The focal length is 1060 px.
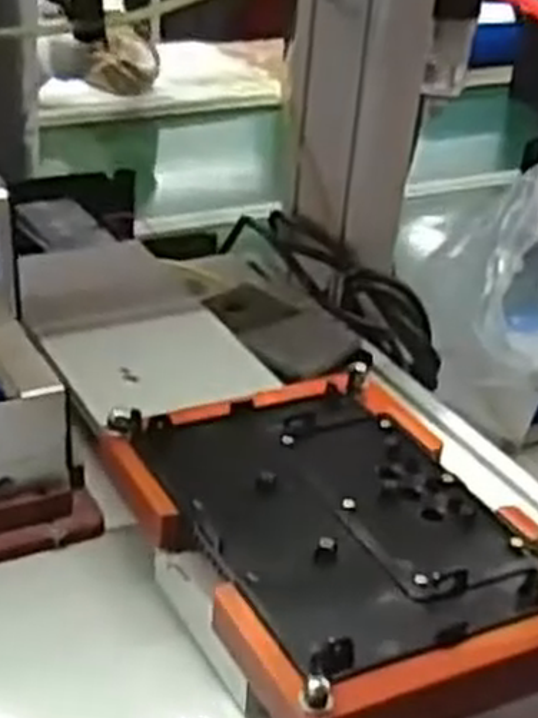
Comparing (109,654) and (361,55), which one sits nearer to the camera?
(109,654)

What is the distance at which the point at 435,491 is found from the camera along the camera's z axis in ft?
1.662

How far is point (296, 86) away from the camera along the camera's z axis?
2.631ft

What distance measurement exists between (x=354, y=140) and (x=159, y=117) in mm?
1003

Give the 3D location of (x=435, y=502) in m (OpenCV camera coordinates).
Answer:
(0.079, 0.068, 0.501)

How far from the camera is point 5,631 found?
1.599ft

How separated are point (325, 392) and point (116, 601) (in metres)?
0.157

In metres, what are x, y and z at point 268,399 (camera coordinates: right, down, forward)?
(0.000, 0.022, 0.564)

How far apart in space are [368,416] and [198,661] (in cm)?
16.2

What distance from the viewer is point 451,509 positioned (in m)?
0.495

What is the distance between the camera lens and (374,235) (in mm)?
764

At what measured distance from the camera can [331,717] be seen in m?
0.380

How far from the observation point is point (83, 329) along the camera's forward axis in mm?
709

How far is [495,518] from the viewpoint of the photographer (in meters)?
0.491

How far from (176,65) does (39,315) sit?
1.231 m

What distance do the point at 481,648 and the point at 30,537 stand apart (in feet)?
0.801

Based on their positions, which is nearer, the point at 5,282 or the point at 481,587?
the point at 481,587

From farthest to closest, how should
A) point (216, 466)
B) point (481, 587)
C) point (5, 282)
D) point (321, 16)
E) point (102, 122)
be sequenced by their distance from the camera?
point (102, 122)
point (321, 16)
point (5, 282)
point (216, 466)
point (481, 587)

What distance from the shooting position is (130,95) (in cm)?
163.9

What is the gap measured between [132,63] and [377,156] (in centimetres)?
96.5

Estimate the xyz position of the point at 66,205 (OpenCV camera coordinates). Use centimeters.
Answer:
(-20.5, -15.3, 109.7)

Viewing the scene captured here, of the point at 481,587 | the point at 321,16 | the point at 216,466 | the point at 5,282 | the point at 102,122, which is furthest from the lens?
the point at 102,122

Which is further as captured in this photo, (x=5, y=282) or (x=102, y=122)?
(x=102, y=122)
